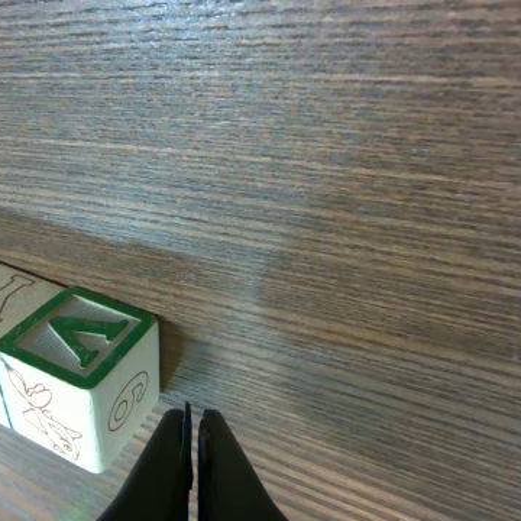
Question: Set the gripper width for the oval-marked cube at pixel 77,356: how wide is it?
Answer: About 4.2 centimetres.

